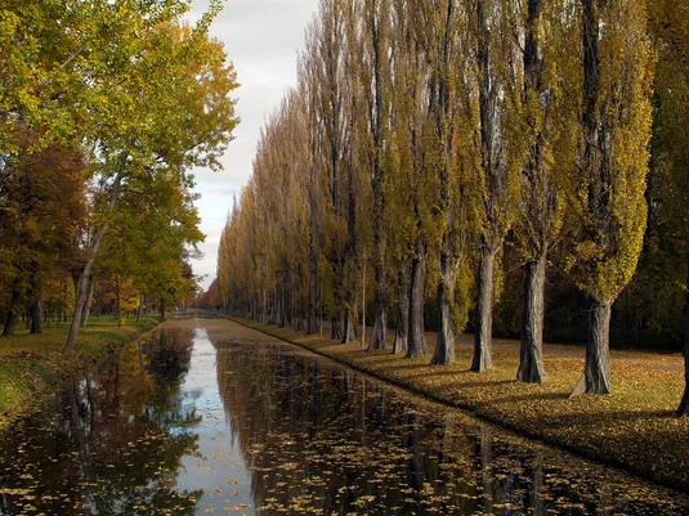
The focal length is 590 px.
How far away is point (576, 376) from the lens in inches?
621

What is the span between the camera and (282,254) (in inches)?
1777

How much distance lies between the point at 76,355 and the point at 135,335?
2136 centimetres

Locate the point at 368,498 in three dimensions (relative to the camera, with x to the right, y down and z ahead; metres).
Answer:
(0.30, 2.92, 7.15)

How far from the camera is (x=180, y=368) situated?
2279cm

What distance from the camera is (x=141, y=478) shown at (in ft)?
26.5

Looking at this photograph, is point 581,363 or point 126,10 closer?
point 126,10

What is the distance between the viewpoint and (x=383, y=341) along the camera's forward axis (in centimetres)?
2606

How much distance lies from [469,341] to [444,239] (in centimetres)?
1282

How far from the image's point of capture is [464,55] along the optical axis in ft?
57.7

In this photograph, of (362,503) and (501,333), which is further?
(501,333)

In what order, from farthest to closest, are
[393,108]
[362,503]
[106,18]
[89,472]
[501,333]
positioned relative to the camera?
[501,333], [393,108], [106,18], [89,472], [362,503]

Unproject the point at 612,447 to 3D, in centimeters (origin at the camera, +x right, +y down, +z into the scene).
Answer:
(416, 294, 922)

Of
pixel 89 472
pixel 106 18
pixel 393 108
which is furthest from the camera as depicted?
pixel 393 108

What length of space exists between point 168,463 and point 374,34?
22.0 meters

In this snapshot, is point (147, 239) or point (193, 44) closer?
point (193, 44)

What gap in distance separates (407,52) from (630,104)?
1231 cm

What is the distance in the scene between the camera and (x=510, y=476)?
320 inches

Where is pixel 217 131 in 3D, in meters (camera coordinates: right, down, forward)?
(-5.25, -5.19, 24.18)

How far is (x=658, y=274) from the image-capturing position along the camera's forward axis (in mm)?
25586

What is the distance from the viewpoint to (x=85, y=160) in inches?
1151

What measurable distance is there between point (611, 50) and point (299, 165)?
30.4m

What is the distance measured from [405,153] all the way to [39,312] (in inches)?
963
